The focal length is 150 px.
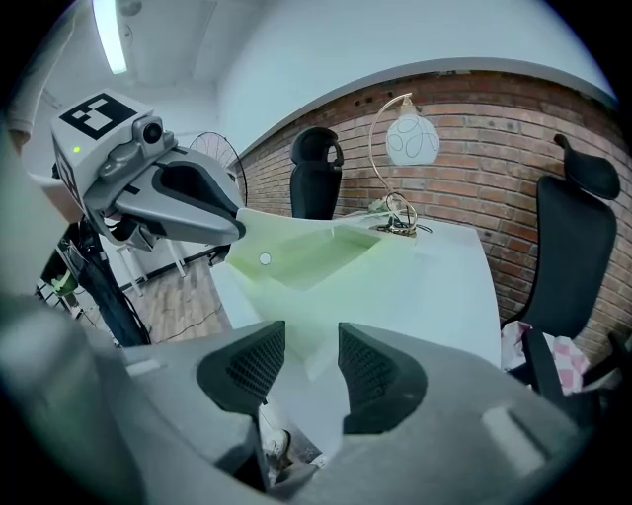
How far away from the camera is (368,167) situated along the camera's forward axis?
2.489 feet

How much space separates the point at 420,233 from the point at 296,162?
533 mm

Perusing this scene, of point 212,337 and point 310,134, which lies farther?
point 310,134

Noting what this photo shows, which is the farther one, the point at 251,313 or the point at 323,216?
the point at 323,216

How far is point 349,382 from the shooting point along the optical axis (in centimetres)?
8.5

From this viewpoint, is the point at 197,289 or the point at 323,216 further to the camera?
the point at 197,289

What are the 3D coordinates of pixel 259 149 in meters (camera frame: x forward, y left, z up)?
(1.507, 0.652, 1.160)

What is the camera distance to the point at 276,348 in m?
0.090

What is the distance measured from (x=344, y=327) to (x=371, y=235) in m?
0.274

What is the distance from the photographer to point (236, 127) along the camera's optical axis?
56.68 inches

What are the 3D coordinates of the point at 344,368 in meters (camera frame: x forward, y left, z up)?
(0.093, -0.022, -0.090)

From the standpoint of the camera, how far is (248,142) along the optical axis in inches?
53.58

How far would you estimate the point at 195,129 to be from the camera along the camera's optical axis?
1.663 m

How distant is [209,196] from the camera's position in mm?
116

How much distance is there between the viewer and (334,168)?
61.6cm

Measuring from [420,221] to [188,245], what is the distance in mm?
3019

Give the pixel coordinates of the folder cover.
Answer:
(295, 257)

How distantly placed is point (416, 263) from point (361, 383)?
325 millimetres
